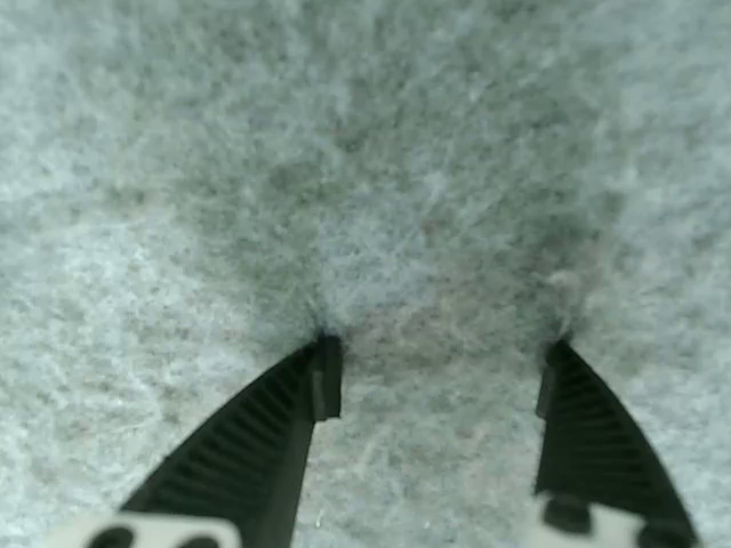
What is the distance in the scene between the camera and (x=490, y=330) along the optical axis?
4.77 inches

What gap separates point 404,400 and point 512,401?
28mm

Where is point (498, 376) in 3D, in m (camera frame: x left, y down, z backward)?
(-0.033, 0.025, -0.128)

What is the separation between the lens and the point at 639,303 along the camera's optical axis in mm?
117

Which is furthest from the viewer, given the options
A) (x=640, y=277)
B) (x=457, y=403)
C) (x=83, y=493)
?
(x=83, y=493)

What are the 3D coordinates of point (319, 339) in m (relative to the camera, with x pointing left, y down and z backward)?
(0.011, 0.015, -0.123)

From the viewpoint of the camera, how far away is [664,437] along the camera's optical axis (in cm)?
14.1

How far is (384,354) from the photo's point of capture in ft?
0.41

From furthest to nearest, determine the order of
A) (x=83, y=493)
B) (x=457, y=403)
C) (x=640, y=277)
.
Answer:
(x=83, y=493) > (x=457, y=403) > (x=640, y=277)

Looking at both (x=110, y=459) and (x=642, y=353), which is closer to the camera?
(x=642, y=353)

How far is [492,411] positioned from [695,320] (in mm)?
52

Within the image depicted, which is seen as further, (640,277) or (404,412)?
(404,412)

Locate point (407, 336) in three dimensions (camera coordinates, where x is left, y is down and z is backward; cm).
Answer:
(-1.0, 1.4, -12.2)

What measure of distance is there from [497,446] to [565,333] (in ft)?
0.14

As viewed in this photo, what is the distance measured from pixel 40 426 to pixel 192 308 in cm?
6.1

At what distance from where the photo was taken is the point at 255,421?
97 millimetres

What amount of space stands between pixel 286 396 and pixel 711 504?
0.453 feet

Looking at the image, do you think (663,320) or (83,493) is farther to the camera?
(83,493)

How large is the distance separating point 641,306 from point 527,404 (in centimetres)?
3.8

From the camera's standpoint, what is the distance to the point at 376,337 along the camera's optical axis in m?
0.12

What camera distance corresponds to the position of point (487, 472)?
0.492 feet

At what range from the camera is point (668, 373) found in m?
0.13

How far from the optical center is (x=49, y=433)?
0.459 feet
